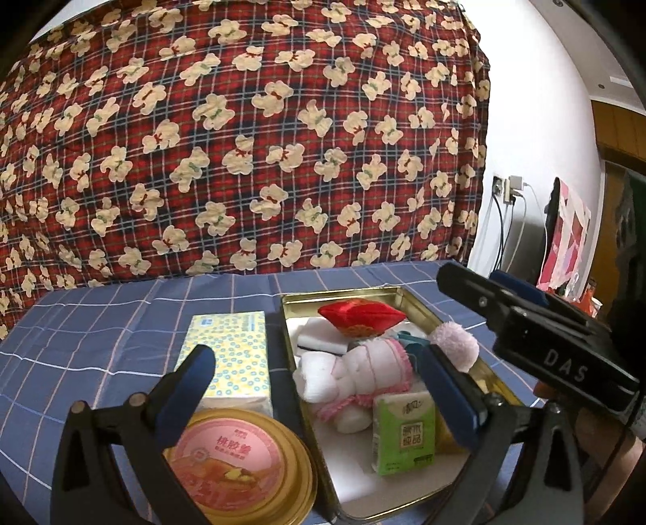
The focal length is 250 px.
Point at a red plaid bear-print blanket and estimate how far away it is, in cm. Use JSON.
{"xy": [242, 141], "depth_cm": 39.0}
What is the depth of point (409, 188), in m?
0.549
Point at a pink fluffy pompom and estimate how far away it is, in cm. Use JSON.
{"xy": [454, 345], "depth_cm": 22.6}
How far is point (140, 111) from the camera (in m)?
0.288
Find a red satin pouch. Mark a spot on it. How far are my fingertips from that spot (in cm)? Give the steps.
Where the fingertips would meet: at (315, 340), depth ≈ 13.1 cm
Red satin pouch: at (361, 317), depth ≈ 23.4 cm
Forward = object depth - fingertip depth = 23.4 - 13.1 = 10.3 cm
Right of the fingertips ≈ 4.5 cm
Down from the fingertips ≈ 0.5 cm
Total distance = √(forward² + right² + down²) = √(10.3² + 4.5² + 0.5²) = 11.3 cm
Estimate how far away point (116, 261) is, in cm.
39.7
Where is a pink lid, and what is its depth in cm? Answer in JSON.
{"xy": [234, 460], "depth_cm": 12.3}
